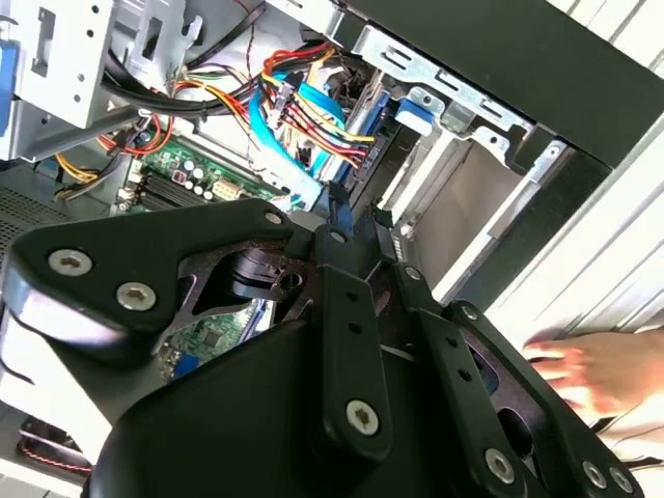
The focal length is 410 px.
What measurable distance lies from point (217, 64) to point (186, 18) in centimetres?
4.5

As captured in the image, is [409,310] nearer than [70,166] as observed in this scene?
Yes

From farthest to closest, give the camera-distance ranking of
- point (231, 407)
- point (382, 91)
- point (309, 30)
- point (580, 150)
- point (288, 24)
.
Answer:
1. point (288, 24)
2. point (309, 30)
3. point (382, 91)
4. point (580, 150)
5. point (231, 407)

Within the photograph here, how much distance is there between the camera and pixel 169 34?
272mm

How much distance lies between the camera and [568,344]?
1.406 ft

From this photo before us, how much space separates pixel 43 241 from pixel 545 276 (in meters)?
0.428

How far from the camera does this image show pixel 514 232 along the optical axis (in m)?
0.193

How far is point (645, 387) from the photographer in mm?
410

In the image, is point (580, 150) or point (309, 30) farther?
point (309, 30)

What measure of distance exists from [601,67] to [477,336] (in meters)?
0.124

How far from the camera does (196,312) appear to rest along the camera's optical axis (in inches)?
4.15

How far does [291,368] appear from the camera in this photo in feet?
0.248

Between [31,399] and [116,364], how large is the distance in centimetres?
2.2

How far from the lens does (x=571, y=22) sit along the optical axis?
153mm

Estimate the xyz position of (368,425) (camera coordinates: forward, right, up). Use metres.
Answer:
(0.064, 0.006, -0.028)

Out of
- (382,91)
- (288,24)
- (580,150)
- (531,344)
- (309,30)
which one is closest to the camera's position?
(580,150)

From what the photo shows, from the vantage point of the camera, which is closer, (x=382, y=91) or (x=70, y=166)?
(x=382, y=91)

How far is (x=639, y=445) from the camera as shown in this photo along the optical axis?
0.475m

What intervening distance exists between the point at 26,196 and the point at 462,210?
365 mm

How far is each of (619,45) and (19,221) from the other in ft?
1.611

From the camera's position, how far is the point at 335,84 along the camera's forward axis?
0.314 meters

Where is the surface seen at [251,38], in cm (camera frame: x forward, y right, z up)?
(31.9, -6.2, 16.3)

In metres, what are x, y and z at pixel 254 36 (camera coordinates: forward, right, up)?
(0.321, -0.060, 0.165)
